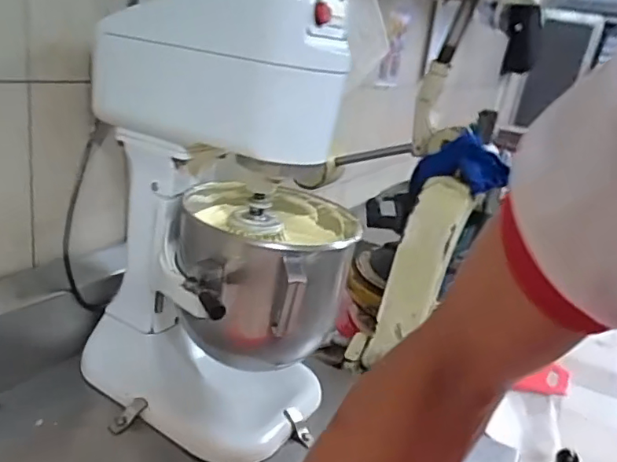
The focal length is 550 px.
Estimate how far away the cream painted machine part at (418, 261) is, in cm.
94.5
